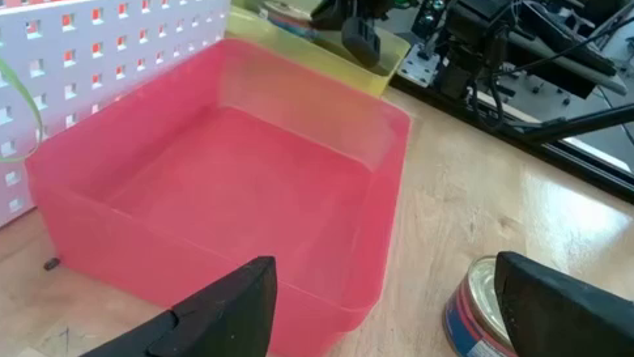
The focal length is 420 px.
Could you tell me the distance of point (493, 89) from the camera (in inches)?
24.28

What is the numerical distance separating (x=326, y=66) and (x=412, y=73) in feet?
0.751

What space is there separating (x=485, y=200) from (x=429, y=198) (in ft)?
0.262

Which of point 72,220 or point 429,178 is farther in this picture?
point 429,178

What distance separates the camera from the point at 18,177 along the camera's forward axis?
24.7 cm

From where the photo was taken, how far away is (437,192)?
435 millimetres

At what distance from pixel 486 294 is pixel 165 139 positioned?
270 mm

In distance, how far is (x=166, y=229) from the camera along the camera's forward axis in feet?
0.950

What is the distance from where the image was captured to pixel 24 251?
24.7 cm

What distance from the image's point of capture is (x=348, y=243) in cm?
33.2

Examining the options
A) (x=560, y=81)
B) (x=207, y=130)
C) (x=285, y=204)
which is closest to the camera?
(x=285, y=204)

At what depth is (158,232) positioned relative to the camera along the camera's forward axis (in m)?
0.201

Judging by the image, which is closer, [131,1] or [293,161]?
[131,1]

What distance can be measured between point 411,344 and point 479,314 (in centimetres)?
4.9

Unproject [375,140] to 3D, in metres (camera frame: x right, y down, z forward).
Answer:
(0.058, -0.036, 0.410)

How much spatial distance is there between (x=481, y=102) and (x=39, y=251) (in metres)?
0.584

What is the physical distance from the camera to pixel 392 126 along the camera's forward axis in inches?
15.59

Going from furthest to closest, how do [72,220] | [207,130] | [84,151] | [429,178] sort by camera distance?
[429,178], [207,130], [84,151], [72,220]

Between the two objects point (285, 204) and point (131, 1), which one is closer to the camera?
point (131, 1)

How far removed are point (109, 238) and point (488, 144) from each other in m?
0.507

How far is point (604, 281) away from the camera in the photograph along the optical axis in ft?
1.320

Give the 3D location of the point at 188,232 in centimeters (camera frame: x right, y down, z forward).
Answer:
(-8.7, 3.7, 29.4)

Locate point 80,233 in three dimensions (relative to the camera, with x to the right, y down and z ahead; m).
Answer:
(-0.121, 0.028, 0.223)
